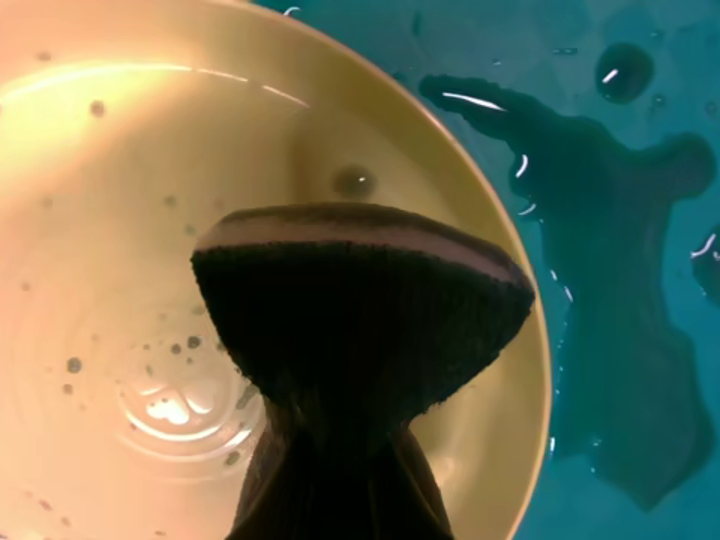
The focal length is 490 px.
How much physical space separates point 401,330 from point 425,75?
73 mm

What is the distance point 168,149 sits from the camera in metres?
0.11

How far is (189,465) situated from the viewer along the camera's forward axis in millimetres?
132

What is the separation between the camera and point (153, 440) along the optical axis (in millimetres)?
130

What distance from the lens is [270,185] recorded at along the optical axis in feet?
0.39

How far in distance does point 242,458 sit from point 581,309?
0.10 meters

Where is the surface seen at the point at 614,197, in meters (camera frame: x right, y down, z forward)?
(0.064, -0.018, 0.125)

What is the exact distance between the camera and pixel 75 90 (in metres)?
0.11

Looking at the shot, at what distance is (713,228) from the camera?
128mm

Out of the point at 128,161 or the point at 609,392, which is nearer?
the point at 128,161

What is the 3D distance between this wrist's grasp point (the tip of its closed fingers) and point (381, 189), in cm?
6.0

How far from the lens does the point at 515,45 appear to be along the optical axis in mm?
115

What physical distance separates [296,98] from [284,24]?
0.02 metres

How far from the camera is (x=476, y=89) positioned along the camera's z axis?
0.12 m

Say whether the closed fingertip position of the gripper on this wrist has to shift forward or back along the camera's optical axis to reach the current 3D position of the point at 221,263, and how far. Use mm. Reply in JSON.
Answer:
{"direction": "back", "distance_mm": 26}

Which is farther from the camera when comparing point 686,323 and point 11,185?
point 686,323

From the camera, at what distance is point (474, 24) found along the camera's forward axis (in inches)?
4.48

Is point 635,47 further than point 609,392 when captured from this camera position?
No

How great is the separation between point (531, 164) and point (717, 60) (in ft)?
0.16

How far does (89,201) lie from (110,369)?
44mm

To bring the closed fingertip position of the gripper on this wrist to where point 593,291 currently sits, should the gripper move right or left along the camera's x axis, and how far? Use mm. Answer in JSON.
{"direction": "right", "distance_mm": 66}

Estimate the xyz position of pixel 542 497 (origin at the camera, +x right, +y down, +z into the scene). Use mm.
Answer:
(53, 67, 145)

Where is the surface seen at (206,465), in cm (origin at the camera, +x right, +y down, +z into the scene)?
(-4.3, 5.4, 13.3)

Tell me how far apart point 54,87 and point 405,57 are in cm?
8.2

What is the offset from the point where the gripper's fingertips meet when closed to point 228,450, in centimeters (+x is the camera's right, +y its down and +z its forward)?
(-3.2, 1.5, 3.8)
